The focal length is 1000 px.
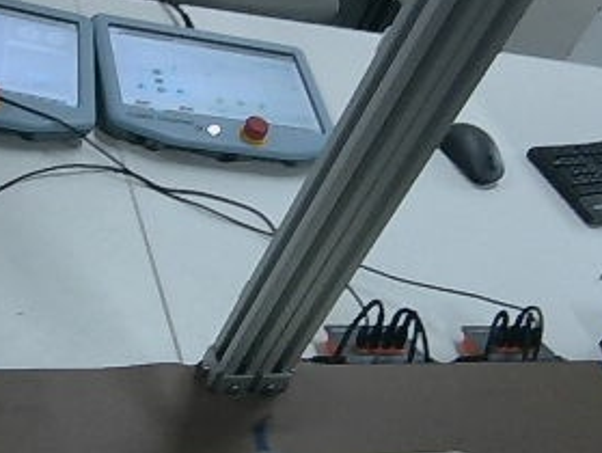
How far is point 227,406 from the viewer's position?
770mm

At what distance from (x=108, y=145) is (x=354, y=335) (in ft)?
1.140

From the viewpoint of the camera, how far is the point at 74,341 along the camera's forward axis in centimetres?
89.1

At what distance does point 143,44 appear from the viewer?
122.4cm

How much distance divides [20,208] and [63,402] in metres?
0.326

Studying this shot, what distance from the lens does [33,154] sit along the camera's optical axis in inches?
41.25

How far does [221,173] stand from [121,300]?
25.3 cm

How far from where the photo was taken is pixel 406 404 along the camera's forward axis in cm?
85.5

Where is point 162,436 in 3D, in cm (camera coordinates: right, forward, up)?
(-10.0, 72.6, -15.3)

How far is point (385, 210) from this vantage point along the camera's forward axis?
68.5 cm

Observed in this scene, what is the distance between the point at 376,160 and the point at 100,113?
1.845ft

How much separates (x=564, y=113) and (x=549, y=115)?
0.129 ft

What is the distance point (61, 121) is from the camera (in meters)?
1.058

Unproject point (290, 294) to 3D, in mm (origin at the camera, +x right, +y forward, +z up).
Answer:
(-8, 724, -49)

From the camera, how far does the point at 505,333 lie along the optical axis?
106.9cm

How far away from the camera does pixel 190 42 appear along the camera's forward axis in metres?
1.273

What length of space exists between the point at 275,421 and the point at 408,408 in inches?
5.15

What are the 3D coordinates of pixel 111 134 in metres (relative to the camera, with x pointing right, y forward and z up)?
(-0.215, 1.119, 0.104)
